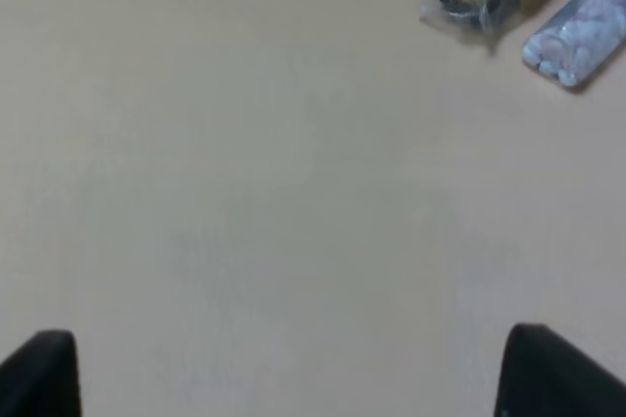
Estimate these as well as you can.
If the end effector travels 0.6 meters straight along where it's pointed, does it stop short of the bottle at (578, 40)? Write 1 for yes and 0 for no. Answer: 0
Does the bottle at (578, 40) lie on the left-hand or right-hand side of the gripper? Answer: right
